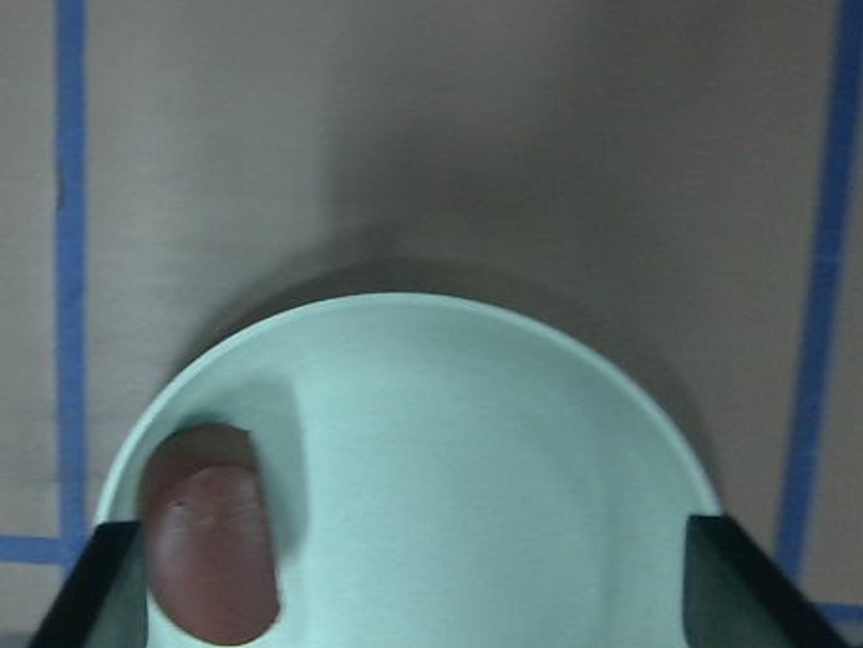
Measured in the wrist cam image, the brown bun seen at (212, 551)'s vertical distance from the end effector's aim line is 4.9 cm down.
The axial distance from the jaws to the brown bun seen at (212, 551) is 9.3 cm.
To line the gripper up with the brown bun seen at (212, 551), it needs to move 5.0 cm to the left.
